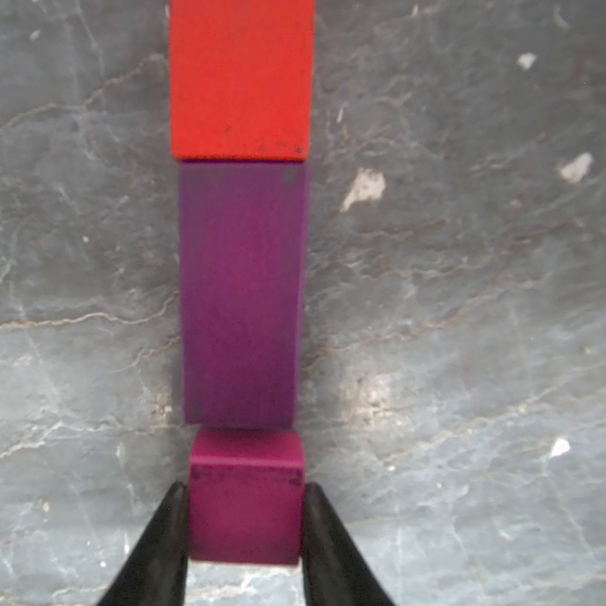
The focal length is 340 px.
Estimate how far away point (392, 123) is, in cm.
8.4
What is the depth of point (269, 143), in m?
0.071
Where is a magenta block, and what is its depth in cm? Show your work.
Position in the image: (245, 485)
Edge pixels: (189, 495), (303, 498)
Span in pixels = sqrt((303 - 189)^2 + (498 - 495)^2) = 114 px
Physical span: about 2.8 cm
Depth = focal length * physical span / span in pixels = 340 * 2.8 / 114 = 8.4 cm
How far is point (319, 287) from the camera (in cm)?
9.2
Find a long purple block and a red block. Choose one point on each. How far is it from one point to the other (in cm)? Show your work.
Long purple block: at (242, 200), depth: about 7.4 cm
Red block: at (239, 43), depth: about 6.8 cm
Gap in the image plane: about 2.8 cm
Depth gap = 7.4 - 6.8 = 0.6 cm
Total distance = sqrt(gap in the image plane^2 + depth gap^2) = sqrt(2.8^2 + 0.6^2) = 2.9 cm
